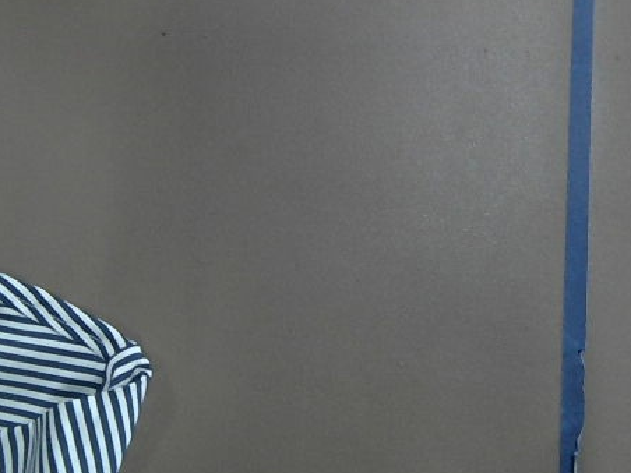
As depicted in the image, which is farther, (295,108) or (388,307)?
(295,108)

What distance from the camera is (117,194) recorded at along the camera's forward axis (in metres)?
0.325

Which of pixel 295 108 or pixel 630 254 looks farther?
pixel 295 108

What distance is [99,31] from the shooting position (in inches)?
13.80

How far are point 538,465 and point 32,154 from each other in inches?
11.28

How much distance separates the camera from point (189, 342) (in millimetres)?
303

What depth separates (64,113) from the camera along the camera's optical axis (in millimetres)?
339

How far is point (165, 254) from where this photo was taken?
315 millimetres

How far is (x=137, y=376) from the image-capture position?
294 millimetres

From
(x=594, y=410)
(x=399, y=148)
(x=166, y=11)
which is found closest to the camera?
(x=594, y=410)

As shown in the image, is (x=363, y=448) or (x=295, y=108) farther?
(x=295, y=108)

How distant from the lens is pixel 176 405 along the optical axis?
296 millimetres

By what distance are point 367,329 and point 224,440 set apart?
82mm

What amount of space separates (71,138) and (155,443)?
16.0cm

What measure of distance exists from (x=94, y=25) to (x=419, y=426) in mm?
267

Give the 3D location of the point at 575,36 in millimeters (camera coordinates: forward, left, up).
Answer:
(329, -131, 100)

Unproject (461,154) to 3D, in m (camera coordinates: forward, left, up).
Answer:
(0.317, -0.071, 0.040)

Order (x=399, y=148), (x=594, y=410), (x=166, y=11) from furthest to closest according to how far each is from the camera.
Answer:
(x=166, y=11) → (x=399, y=148) → (x=594, y=410)

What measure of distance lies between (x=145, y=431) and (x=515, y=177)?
0.693ft

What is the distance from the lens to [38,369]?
11.74 inches

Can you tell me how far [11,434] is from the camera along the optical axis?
11.59 inches

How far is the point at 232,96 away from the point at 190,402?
154 mm

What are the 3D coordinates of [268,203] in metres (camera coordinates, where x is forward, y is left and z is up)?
(0.317, 0.023, 0.016)
